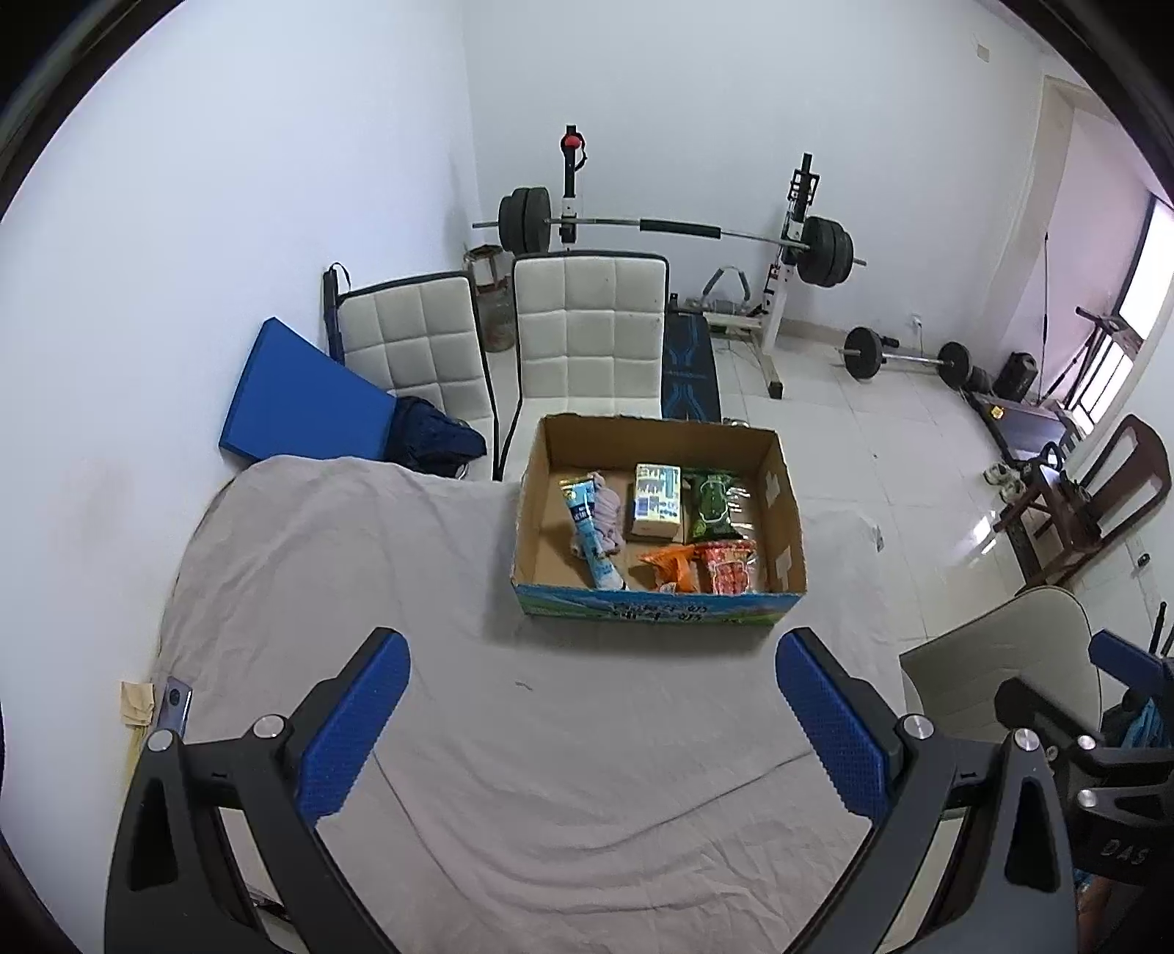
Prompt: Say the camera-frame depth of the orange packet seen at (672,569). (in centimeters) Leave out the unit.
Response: 52.2

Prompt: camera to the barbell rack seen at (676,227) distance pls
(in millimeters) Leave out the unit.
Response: 1509

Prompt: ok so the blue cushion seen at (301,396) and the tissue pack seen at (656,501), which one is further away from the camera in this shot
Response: blue cushion

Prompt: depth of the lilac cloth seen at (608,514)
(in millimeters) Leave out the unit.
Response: 572

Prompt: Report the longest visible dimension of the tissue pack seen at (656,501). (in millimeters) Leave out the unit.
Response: 98

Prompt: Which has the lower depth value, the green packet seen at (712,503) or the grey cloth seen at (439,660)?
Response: grey cloth

